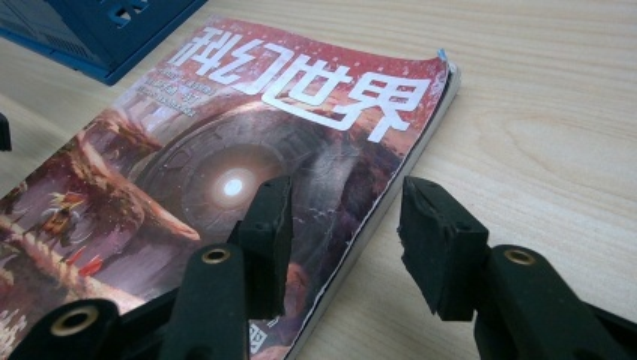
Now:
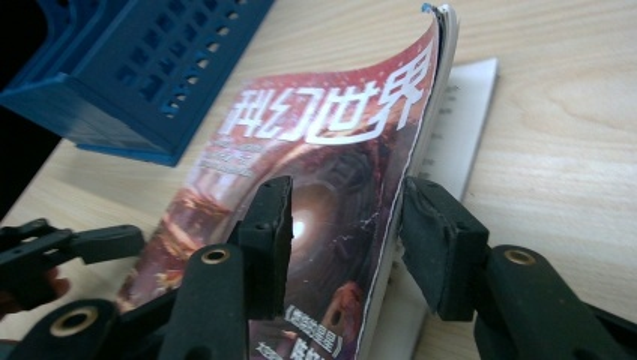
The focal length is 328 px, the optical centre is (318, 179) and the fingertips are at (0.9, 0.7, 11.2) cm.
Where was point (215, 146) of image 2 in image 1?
[160, 75]
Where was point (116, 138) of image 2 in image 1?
[39, 29]
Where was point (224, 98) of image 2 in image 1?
[184, 28]
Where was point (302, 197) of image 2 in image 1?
[247, 156]
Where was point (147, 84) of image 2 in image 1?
out of view
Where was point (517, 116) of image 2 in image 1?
[475, 137]
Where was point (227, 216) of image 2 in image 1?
[156, 151]
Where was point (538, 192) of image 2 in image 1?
[476, 208]
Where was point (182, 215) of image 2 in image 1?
[102, 137]
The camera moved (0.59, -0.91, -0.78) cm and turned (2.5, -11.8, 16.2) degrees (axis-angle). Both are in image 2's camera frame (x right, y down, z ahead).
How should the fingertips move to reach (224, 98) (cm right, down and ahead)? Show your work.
Same point in image 1: (184, 28)
Lens distortion: small
Corrected for the turn = (184, 28) rotated by (-2.5, 11.8, -16.2) degrees = (227, 85)
Disparity in y = 85 − 98 = -13 px
Pixels from centre = 85 − 179 = -94 px
Depth = (focal length × move down − pixels from centre × move ahead) / disparity = (328 × (-0.91) − (-94) × (-0.78)) / (-13) = (-298.48 − 73.32) / (-13) = -371.8 / (-13) = 28.6 cm
Right of the camera = (x − centre x) × depth / focal length = (224 − 318) × 28.6 / 328 = -8.2 cm
Down from the camera = (y − centre y) × depth / focal length = (98 − 179) × 28.6 / 328 = -7.1 cm
From the fingertips = (right, down, depth) − fingertips = (-8.2, -7.1, 28.6) − (0.9, 0.7, 11.2) = (-9.1, -7.8, 17.4) cm
Is that point where the fingertips would close? no
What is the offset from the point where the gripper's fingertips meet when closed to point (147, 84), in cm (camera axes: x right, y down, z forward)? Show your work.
Same point in image 1: out of view, so can't triangulate
Depth ≈ 24.7 cm
Right of the camera = (x − centre x) × depth / focal length = (147 − 318) × 24.7 / 328 = -12.9 cm
Down from the camera = (y − centre y) × depth / focal length = (84 − 179) × 24.7 / 328 = -7.2 cm
From the fingertips = (right, down, depth) − fingertips = (-12.9, -7.2, 24.7) − (0.9, 0.7, 11.2) = (-13.8, -7.9, 13.5) cm
Is that point where the fingertips would close? no
